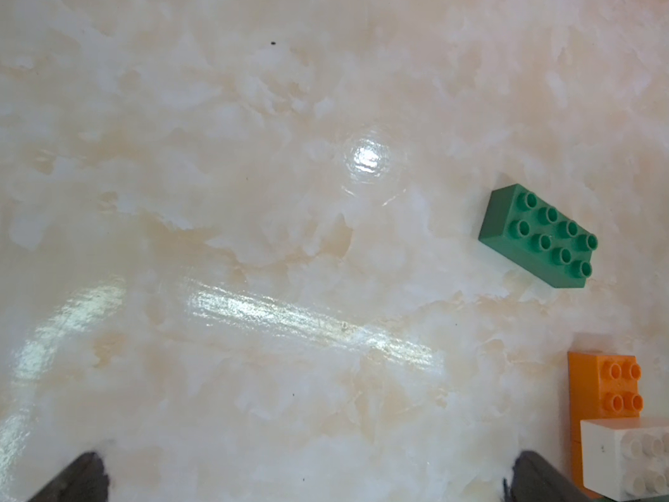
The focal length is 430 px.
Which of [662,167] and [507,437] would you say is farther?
[662,167]

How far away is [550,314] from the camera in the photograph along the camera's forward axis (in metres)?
0.268

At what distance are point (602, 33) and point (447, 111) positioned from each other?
6.20 inches

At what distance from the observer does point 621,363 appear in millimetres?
259

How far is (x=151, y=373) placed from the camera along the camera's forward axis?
17.8 centimetres

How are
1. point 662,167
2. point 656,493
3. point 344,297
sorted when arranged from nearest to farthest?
1. point 344,297
2. point 656,493
3. point 662,167

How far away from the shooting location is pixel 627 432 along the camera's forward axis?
0.233 m

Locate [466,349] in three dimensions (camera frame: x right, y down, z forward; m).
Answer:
(0.072, 0.050, 0.242)

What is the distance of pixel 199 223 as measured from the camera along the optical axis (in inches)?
7.48

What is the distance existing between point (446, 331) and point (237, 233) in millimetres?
123

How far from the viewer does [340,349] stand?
0.696 ft

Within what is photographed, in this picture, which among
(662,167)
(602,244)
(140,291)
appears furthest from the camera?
(662,167)

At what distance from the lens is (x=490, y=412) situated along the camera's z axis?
244mm

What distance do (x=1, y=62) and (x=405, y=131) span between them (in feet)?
0.626

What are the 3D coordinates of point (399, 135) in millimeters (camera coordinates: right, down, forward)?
(35, -60, 236)

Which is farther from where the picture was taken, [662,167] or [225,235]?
[662,167]

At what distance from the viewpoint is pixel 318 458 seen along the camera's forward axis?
203 millimetres

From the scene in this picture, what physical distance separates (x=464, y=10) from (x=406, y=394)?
217 millimetres

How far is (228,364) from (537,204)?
181mm

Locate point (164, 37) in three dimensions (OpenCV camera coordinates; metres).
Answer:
(-0.080, -0.094, 0.191)

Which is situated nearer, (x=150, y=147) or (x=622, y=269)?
(x=150, y=147)

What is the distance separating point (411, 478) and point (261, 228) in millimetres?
140

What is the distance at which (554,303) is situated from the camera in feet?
0.884
